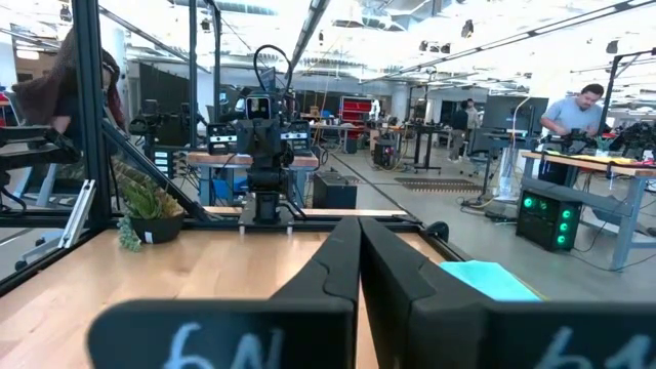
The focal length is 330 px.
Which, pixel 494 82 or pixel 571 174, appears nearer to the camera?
pixel 571 174

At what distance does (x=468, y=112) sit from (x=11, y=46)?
20.917 ft

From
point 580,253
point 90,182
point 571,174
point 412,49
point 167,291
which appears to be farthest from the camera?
point 412,49

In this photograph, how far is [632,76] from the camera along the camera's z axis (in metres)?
3.63

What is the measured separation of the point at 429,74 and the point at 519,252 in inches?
129.59

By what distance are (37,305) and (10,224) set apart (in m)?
0.38

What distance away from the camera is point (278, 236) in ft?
2.42

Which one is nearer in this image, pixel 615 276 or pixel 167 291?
pixel 167 291

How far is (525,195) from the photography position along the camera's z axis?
335.6 centimetres

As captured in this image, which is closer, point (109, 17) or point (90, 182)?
point (90, 182)

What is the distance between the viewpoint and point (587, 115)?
10.874ft

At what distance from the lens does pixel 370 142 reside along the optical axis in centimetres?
553.2

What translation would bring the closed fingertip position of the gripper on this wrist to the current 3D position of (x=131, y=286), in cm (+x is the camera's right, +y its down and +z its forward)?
(-31.2, 13.8, 39.2)

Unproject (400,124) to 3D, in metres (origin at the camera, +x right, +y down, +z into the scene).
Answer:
(1.141, -0.956, 5.359)

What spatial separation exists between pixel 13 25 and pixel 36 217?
213.53 inches

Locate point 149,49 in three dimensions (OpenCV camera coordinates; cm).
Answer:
(-250.1, -185.8, 455.8)

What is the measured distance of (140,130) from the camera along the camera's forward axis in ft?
5.95

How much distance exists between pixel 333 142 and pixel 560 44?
3572mm

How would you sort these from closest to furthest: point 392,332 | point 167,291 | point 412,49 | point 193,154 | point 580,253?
point 392,332 → point 167,291 → point 193,154 → point 580,253 → point 412,49

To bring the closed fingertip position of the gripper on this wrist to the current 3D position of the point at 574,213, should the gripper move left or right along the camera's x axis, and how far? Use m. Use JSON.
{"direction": "right", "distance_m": 2.203}

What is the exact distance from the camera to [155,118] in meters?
1.93

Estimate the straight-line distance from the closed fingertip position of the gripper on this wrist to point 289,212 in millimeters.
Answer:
714

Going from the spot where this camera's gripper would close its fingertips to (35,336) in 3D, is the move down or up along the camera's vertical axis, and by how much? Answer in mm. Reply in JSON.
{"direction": "down", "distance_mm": 160}

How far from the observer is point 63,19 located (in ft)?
14.50

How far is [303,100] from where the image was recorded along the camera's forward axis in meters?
5.24

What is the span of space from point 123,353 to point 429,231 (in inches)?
30.45

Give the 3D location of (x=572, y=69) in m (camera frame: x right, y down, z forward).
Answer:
(3.460, -1.632, 4.674)
